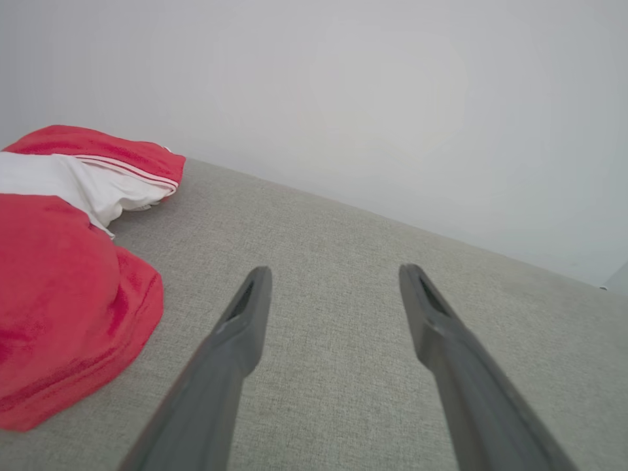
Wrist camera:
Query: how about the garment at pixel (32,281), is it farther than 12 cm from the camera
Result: yes
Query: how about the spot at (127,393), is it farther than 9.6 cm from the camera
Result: yes
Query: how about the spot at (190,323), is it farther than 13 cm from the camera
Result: yes
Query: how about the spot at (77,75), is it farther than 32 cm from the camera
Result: yes
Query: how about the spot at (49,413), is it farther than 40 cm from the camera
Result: no
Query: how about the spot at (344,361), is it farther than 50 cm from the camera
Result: no
